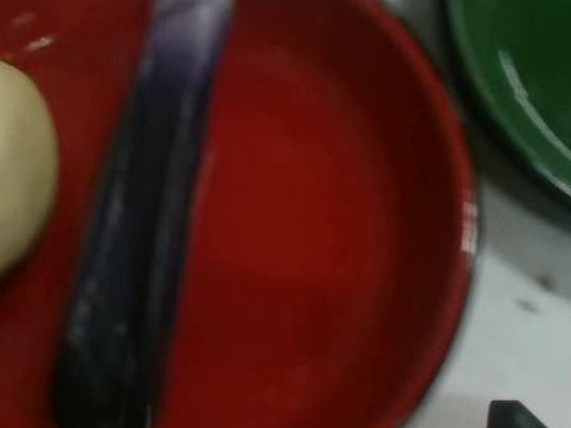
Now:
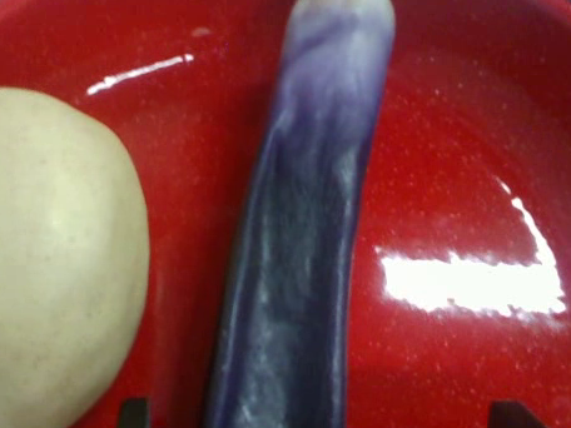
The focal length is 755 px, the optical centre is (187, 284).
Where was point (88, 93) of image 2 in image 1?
[14, 49]
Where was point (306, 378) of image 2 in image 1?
[138, 241]
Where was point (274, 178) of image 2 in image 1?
[130, 111]
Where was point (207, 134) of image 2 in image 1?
[103, 80]
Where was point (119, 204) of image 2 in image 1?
[21, 126]
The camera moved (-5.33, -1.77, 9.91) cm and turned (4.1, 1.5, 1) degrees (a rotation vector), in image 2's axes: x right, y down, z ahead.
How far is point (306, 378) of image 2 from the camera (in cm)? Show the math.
Match in image 1: (138, 241)
Lens distortion: small
With the camera's turn undone = (138, 241) rotated by (-4.1, -1.5, -1) degrees = (118, 296)
Shift in x = 118 - 306 = -188 px
Pixels from centre = 118 - 187 = -69 px
Depth = (focal length * move right - pixels from centre * move ahead) / shift = (755 * (-5.33) - (-69) * 9.91) / (-188) = (-4024.15 - (-683.79)) / (-188) = -3340.36 / (-188) = 17.8 cm
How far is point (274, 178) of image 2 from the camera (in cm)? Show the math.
Match in image 1: (130, 111)
Lens distortion: small
With the camera's turn undone = (130, 111) rotated by (-4.1, -1.5, -1) degrees = (108, 168)
Shift in x = 108 - 274 = -166 px
Pixels from centre = 108 - 187 = -79 px
Depth = (focal length * move right - pixels from centre * move ahead) / shift = (755 * (-5.33) - (-79) * 9.91) / (-166) = (-4024.15 - (-782.89)) / (-166) = -3241.26 / (-166) = 19.5 cm
